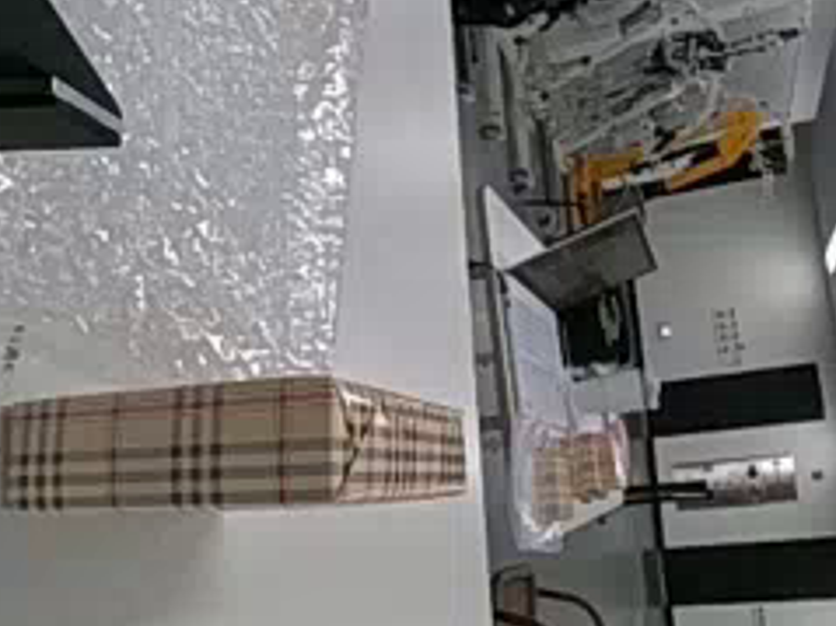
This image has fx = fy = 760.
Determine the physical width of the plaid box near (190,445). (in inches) 1.2 in
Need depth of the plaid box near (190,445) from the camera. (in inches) 7.6 in
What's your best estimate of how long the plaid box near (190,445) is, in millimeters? 137 mm
